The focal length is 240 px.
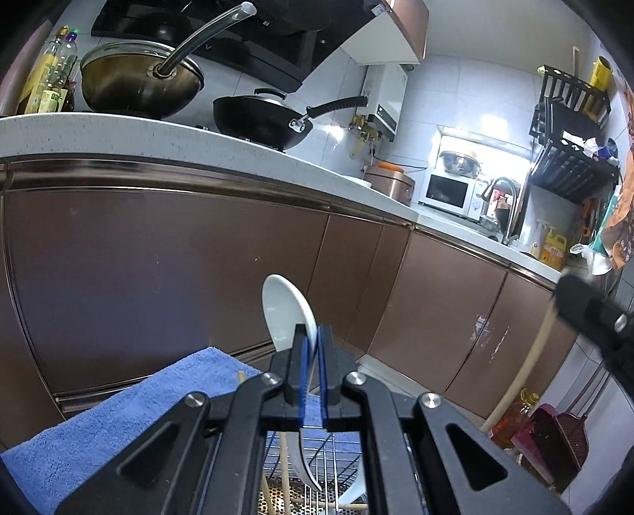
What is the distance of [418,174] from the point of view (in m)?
1.42

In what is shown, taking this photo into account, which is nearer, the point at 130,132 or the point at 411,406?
the point at 411,406

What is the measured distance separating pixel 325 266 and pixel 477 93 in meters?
1.69

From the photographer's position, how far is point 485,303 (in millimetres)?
776

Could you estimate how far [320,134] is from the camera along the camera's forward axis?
44.49 inches

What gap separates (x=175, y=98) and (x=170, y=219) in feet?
1.08

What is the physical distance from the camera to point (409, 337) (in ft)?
3.27

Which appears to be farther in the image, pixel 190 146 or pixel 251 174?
pixel 251 174

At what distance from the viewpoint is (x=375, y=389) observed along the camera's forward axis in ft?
0.24

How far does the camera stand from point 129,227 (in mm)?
226

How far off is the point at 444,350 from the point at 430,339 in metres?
0.08

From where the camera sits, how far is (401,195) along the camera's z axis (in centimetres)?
129.4

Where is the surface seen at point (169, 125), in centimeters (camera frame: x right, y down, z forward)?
(-16.5, -16.2, 20.9)

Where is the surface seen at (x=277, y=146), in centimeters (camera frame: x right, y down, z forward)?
(-10.5, -34.8, 64.3)

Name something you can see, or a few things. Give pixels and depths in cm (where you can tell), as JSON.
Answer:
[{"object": "wire utensil holder", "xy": [317, 467]}, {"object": "blue towel", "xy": [103, 428]}, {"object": "white ceramic spoon", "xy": [286, 313], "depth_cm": 12.7}]

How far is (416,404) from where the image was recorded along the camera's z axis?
6.4 centimetres

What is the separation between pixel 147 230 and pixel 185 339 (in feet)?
0.62

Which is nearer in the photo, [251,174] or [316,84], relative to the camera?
[251,174]
